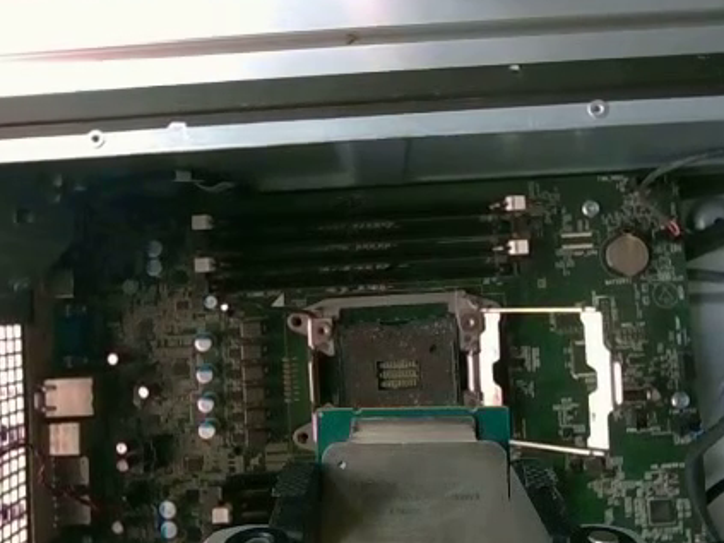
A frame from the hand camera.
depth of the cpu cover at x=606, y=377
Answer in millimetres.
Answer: Close to 280 millimetres.
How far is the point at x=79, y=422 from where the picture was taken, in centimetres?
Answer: Somewhere near 31.0 centimetres.
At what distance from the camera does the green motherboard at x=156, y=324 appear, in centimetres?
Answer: Depth: 33.5 centimetres.
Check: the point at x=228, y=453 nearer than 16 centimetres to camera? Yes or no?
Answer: no
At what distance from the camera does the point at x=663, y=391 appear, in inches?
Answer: I'd say 12.8 inches.
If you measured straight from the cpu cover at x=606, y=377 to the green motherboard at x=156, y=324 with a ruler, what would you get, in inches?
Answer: Straight line: 8.2 inches.
